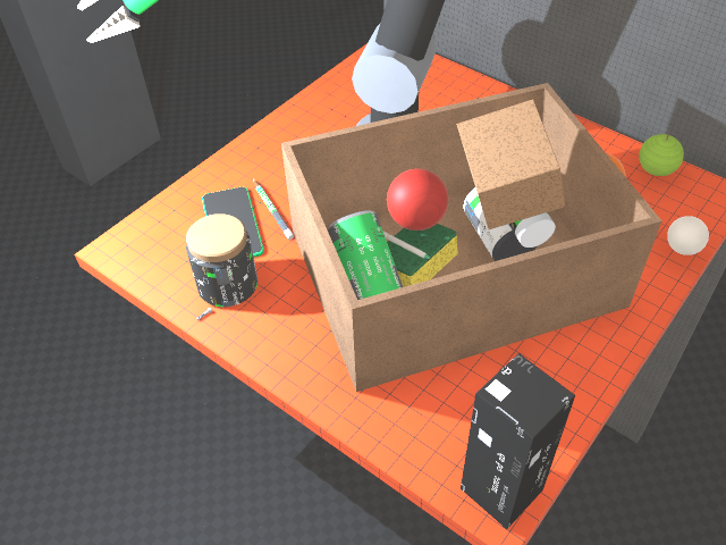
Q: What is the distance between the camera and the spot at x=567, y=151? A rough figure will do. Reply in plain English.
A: 1.10 m, roughly.
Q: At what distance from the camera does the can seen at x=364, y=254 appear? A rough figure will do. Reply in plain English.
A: It's 0.95 m away.
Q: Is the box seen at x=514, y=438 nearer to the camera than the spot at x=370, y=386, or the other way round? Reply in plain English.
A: Looks like the box seen at x=514, y=438.
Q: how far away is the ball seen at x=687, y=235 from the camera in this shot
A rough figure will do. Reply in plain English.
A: 1.09 m or so.
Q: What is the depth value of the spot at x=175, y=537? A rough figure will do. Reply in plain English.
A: Its depth is about 1.74 m.
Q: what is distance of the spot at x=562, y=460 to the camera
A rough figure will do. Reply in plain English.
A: Estimated at 0.92 m.
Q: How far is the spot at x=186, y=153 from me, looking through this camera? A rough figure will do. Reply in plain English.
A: Estimated at 2.58 m.
